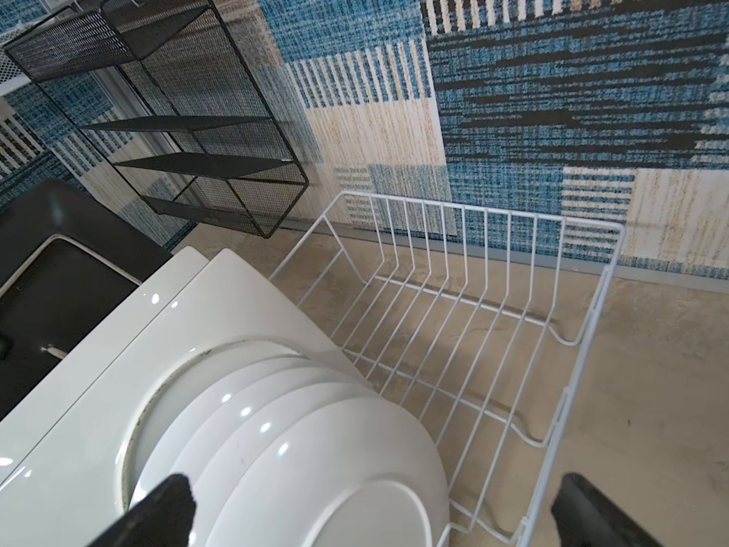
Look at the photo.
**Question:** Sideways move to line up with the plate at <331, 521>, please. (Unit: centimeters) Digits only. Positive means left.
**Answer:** 2.4

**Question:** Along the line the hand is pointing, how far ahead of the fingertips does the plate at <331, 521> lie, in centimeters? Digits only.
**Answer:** 7.5

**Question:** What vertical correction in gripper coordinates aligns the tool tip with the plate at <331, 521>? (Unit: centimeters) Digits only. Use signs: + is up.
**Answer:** -12.2

